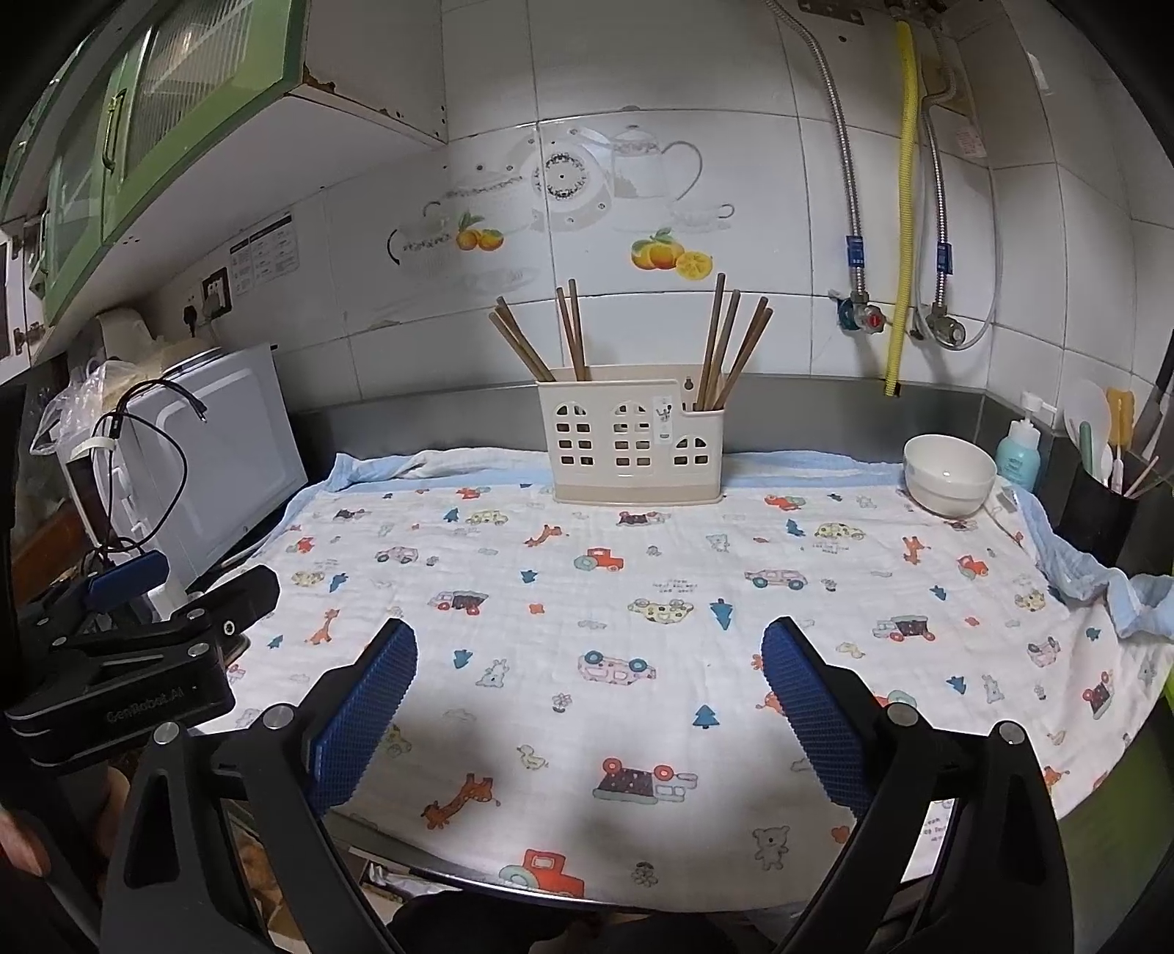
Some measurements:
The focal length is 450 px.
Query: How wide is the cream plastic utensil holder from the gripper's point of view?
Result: 7.4 inches.
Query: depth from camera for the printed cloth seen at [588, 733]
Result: 10.2 inches.
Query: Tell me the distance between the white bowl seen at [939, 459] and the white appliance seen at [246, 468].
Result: 36.6 inches.
